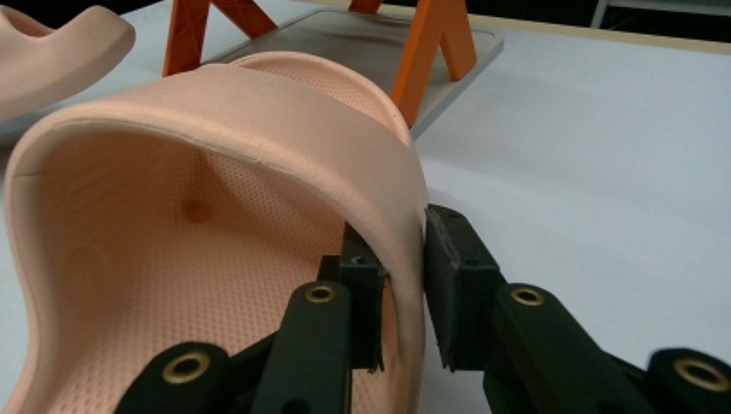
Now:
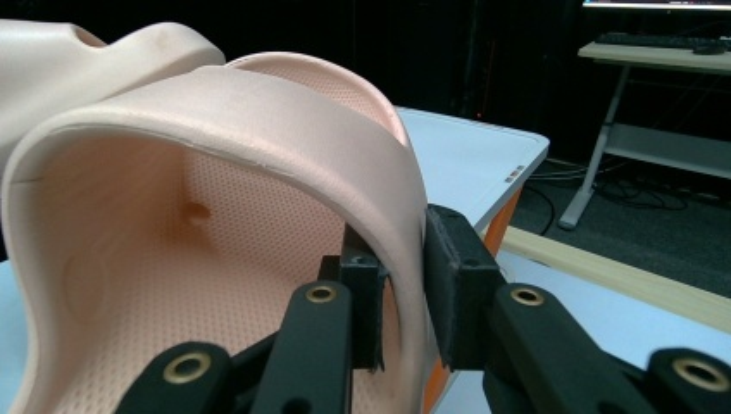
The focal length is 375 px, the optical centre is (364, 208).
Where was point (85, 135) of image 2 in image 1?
moved
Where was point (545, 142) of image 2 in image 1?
out of view
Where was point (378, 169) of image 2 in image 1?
moved
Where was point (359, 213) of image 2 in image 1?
moved
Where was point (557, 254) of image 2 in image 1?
[555, 32]
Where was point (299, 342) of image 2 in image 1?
on the gripper
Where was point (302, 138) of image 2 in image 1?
moved
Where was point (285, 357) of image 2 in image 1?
on the gripper
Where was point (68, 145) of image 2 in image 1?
moved
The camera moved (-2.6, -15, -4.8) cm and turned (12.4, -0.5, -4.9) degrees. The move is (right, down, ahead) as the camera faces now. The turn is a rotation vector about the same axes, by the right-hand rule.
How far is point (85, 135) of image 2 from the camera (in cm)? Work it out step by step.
In image 1: it moved, so can't triangulate
Depth by eye ≈ 7.9 cm
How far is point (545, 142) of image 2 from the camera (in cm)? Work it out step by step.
In image 1: out of view, so can't triangulate
Depth by eye ≈ 34.4 cm
